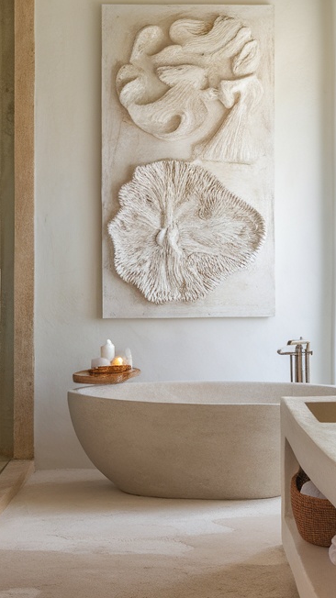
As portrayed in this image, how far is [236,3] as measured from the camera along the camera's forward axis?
555 cm

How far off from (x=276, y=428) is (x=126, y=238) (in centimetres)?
149

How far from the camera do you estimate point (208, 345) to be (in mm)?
5542

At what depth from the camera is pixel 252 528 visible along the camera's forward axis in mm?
4130

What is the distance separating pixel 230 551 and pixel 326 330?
6.75 feet

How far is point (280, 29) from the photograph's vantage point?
5.55 m

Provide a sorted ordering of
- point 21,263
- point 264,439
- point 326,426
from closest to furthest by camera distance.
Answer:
point 326,426 < point 264,439 < point 21,263

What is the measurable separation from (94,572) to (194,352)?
85.0 inches

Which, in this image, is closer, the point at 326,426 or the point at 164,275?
the point at 326,426

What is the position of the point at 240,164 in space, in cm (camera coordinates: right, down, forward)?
(39, -72, 551)

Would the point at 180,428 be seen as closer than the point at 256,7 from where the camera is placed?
Yes

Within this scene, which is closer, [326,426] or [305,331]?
[326,426]

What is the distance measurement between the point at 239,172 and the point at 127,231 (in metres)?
0.68

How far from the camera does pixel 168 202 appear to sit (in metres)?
5.48

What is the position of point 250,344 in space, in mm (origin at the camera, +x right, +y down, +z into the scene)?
(443, 245, 5560)

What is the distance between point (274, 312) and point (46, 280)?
4.06 feet

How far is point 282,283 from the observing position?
5.56m

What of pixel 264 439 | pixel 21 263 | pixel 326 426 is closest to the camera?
pixel 326 426

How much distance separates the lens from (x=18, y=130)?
546 centimetres

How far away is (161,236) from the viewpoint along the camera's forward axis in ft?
18.0

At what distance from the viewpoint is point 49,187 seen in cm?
551

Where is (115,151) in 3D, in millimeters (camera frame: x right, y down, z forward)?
(-282, -788, 5488)

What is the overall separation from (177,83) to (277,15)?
0.67 meters
